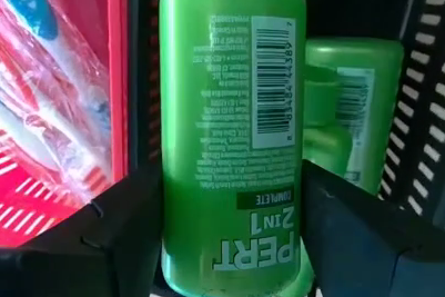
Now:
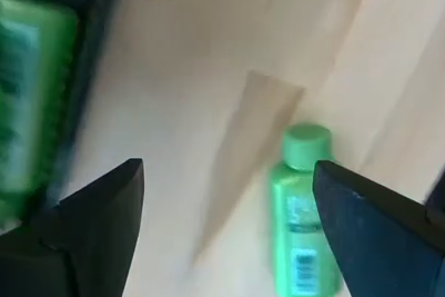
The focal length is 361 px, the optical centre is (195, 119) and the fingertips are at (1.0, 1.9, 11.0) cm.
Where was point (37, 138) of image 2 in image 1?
[372, 176]
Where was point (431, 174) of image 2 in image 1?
out of view
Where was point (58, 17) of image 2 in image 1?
[389, 54]
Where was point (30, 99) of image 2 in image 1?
[365, 139]
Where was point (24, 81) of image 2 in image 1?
[362, 123]
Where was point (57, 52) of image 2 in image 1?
[390, 89]
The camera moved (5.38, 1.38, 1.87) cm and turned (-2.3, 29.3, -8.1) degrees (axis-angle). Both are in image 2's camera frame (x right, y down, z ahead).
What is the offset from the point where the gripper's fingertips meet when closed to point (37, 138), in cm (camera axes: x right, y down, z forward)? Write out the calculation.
Same point in image 1: (372, 176)
Lens distortion: small
Corrected for the turn = (372, 176) rotated by (2.3, -29.3, 8.1) degrees = (167, 166)
Parallax in x = 167 − 37 = 130 px
Pixels from centre = 167 − 195 = -28 px
Depth = (focal length × move right − pixels from centre × move ahead) / parallax = (361 × 5.38 − (-28) × 1.87) / 130 = (1942.18 − (-52.36)) / 130 = 1994.54 / 130 = 15.3 cm
Right of the camera = (x − centre x) × depth / focal length = (37 − 195) × 15.3 / 361 = -6.7 cm
Down from the camera = (y − centre y) × depth / focal length = (138 − 119) × 15.3 / 361 = 0.8 cm
From the fingertips = (right, down, depth) − fingertips = (-6.7, 0.8, 15.3) − (1.0, 1.9, 11.0) = (-7.7, -1.1, 4.3) cm
Between the fingers? no
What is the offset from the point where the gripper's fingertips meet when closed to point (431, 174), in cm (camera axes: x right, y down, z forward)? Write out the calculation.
Same point in image 1: out of view, so can't triangulate
Depth by eye ≈ 21.9 cm
Right of the camera ≈ 14.5 cm
Down from the camera ≈ 3.4 cm
From the fingertips = (right, down, depth) − fingertips = (14.5, 3.4, 21.9) − (1.0, 1.9, 11.0) = (13.5, 1.5, 10.9) cm
Between the fingers? no
